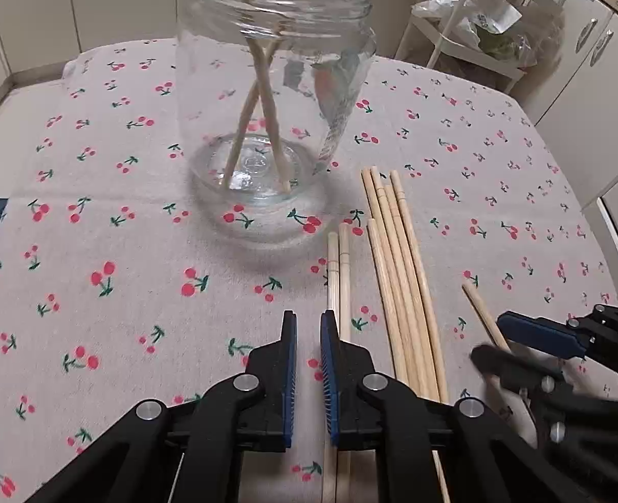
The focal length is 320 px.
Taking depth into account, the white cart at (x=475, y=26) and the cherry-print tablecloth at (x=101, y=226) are 90 centimeters apart.
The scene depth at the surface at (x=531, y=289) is 19 centimeters.
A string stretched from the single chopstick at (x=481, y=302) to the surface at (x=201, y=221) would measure 17 centimeters.
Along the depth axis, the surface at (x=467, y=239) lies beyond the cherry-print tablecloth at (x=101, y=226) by 5 centimeters.
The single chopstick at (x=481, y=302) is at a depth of 17 centimeters.
